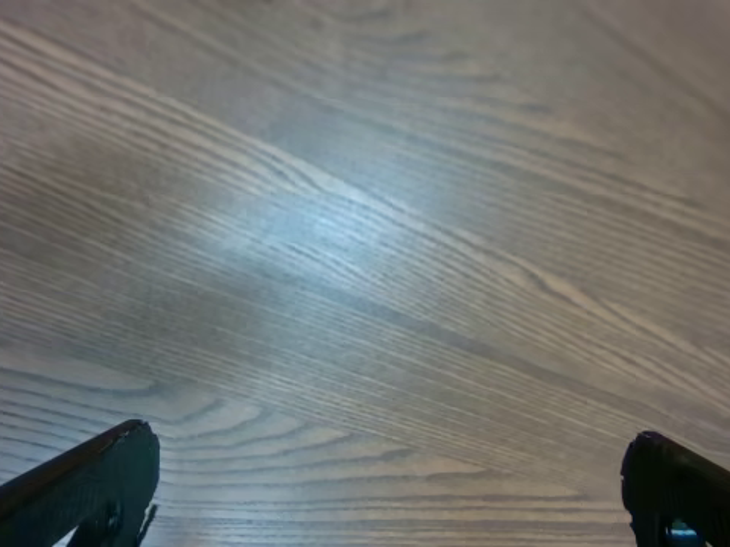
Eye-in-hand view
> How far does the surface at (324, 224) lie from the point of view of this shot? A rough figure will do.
It's roughly 0.33 meters from the lens.
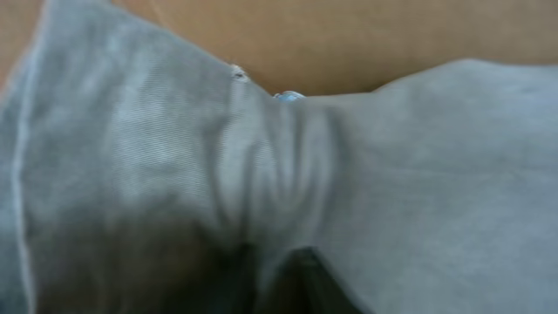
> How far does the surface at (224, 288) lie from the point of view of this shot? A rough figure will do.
It's roughly 0.07 meters from the lens.
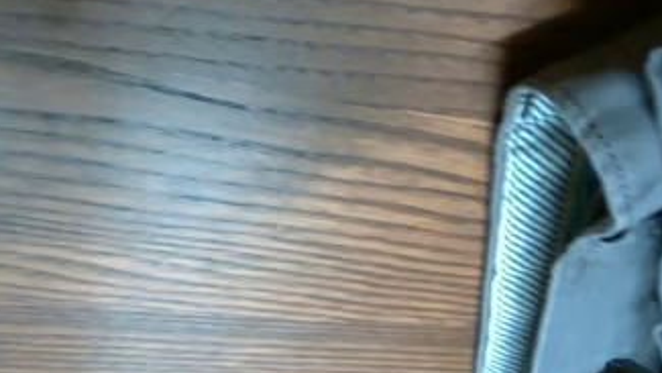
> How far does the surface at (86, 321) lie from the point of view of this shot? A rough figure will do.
It's roughly 0.17 meters from the lens.
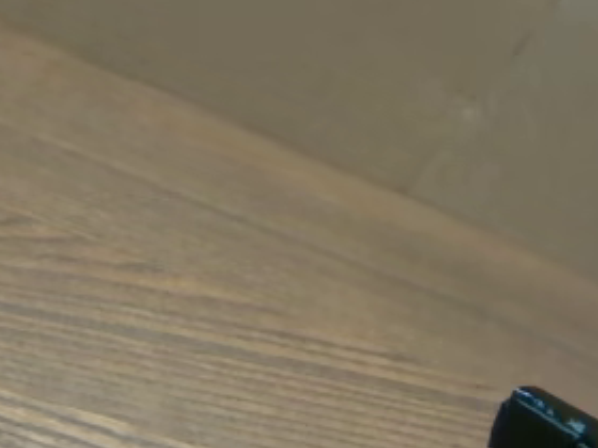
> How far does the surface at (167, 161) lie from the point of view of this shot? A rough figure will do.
It's roughly 0.51 meters from the lens.
